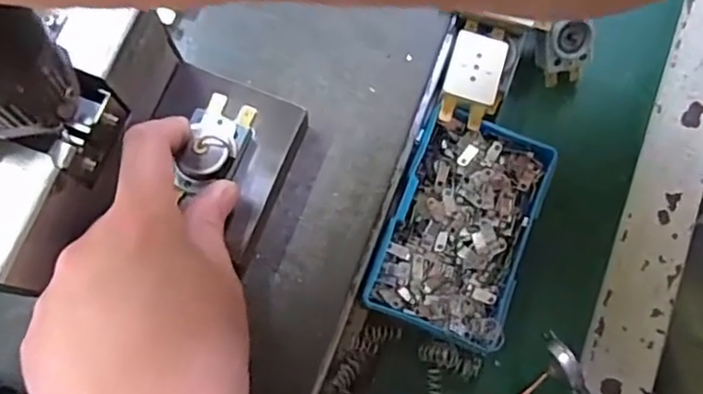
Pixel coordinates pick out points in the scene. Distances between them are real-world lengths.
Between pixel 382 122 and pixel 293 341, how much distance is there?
118mm

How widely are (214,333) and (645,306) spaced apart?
0.243m

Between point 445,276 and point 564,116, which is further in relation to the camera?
point 564,116

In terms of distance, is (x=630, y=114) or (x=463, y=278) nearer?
(x=463, y=278)

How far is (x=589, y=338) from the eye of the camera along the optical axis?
0.339m

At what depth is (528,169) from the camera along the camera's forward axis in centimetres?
34.0

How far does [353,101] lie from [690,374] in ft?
0.760

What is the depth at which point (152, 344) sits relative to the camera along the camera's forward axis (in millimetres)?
197

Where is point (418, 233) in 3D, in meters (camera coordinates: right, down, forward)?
(0.036, 0.019, 0.339)

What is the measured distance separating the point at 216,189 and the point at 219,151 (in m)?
0.017

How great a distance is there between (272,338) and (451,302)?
0.311 ft

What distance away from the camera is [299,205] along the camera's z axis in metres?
0.318

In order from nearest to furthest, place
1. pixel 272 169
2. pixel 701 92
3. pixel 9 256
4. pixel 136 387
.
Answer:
pixel 136 387 → pixel 9 256 → pixel 272 169 → pixel 701 92

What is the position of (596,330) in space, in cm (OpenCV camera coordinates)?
(13.1, 7.1, 34.0)

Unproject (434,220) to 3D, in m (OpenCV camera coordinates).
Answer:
(0.045, 0.013, 0.342)

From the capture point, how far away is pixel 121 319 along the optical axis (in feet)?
0.656

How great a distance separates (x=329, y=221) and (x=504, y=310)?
0.097 metres

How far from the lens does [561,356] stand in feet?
0.978

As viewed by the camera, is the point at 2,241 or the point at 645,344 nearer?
the point at 2,241

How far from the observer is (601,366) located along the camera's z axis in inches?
13.17

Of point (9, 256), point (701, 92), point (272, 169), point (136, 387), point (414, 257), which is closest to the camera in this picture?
point (136, 387)

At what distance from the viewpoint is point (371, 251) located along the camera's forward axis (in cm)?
32.4

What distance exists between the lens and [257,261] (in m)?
0.310
